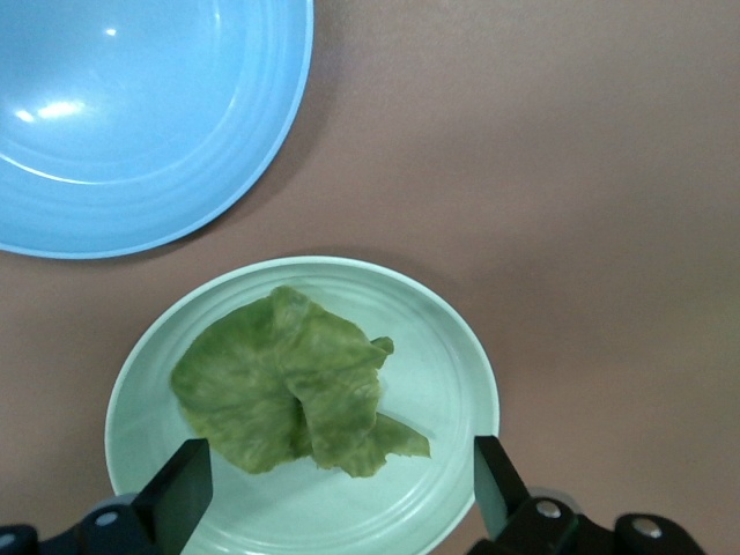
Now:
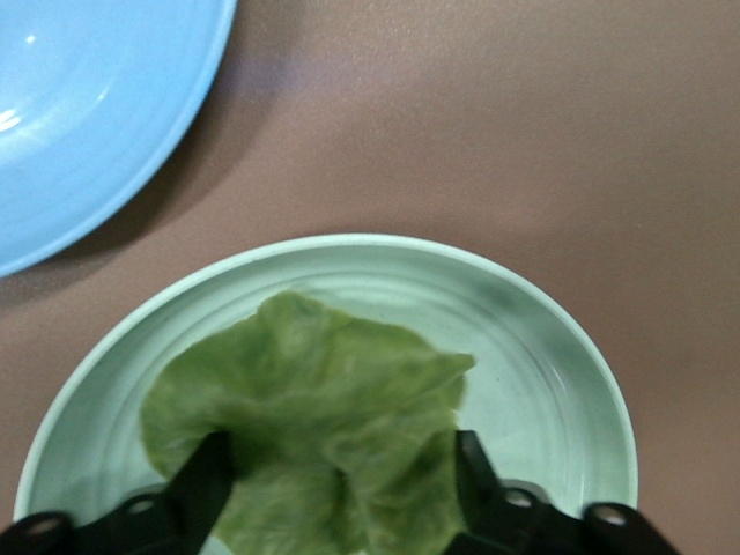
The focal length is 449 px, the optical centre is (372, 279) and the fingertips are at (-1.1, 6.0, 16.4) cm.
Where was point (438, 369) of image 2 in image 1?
[370, 354]
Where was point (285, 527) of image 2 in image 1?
[260, 437]
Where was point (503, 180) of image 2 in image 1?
[445, 232]
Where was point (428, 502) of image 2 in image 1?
[353, 426]
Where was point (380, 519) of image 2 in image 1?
[320, 432]
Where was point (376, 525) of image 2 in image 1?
[317, 435]
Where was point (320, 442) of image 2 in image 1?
[287, 381]
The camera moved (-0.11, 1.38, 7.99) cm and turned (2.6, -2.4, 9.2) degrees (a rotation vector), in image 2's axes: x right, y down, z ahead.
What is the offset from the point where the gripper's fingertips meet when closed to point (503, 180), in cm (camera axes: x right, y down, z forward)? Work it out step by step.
Same point in image 1: (445, 232)
Lens distortion: small
With the camera's turn undone = (445, 232) rotated by (-2.6, 2.4, -9.2) degrees = (457, 240)
Disparity in y = 240 − 180 = 60 px
Pixels from centre = 240 − 279 = -39 px
Depth = (focal length × move down − pixels from centre × move ahead) / disparity = (449 × 1.38 − (-39) × 7.99) / 60 = (619.62 − (-311.61)) / 60 = 931.23 / 60 = 15.5 cm
Right of the camera = (x − centre x) × depth / focal length = (503 − 372) × 15.5 / 449 = 4.5 cm
Down from the camera = (y − centre y) × depth / focal length = (180 − 279) × 15.5 / 449 = -3.4 cm
From the fingertips = (right, down, depth) − fingertips = (4.5, -3.4, 15.5) − (-1.1, 6.0, 16.4) = (5.6, -9.4, -0.9) cm
Is that point where the fingertips would close? no
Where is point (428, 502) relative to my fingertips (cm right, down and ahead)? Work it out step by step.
Same point in image 1: (353, 426)
Lens distortion: small
With the camera's turn undone = (353, 426) rotated by (-2.6, 2.4, -9.2) degrees = (397, 449)
Disparity in y = 449 − 502 = -53 px
Pixels from centre = 449 − 279 = 170 px
Depth = (focal length × move down − pixels from centre × move ahead) / disparity = (449 × 1.38 − 170 × 7.99) / (-53) = (619.62 − 1358.3) / (-53) = -738.68 / (-53) = 13.9 cm
Right of the camera = (x − centre x) × depth / focal length = (428 − 372) × 13.9 / 449 = 1.7 cm
Down from the camera = (y − centre y) × depth / focal length = (502 − 279) × 13.9 / 449 = 6.9 cm
From the fingertips = (right, down, depth) − fingertips = (1.7, 6.9, 13.9) − (-1.1, 6.0, 16.4) = (2.8, 0.9, -2.5) cm
Is that point where the fingertips would close? maybe
